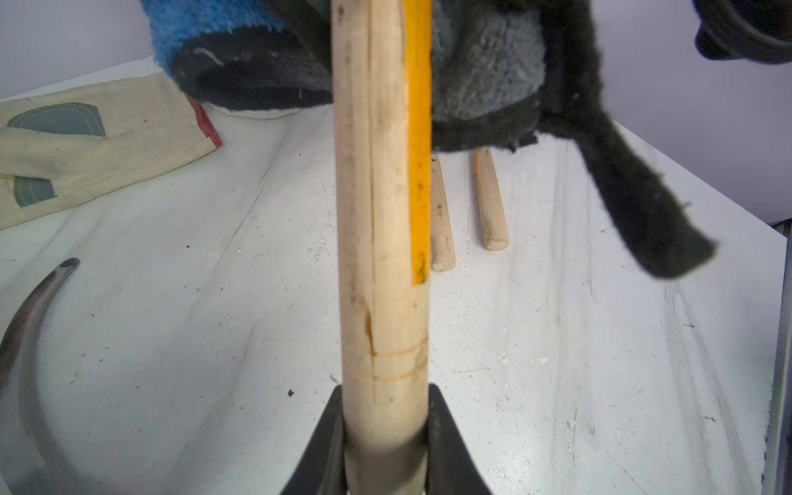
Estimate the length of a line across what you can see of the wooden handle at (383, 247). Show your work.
Actual size ~ 2.1 cm
Edge pixels: (338, 247), (429, 247)
Size in pixels = 429 - 338 = 91 px
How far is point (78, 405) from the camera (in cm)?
18.1
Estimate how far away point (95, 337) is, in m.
0.199
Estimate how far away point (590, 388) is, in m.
0.241
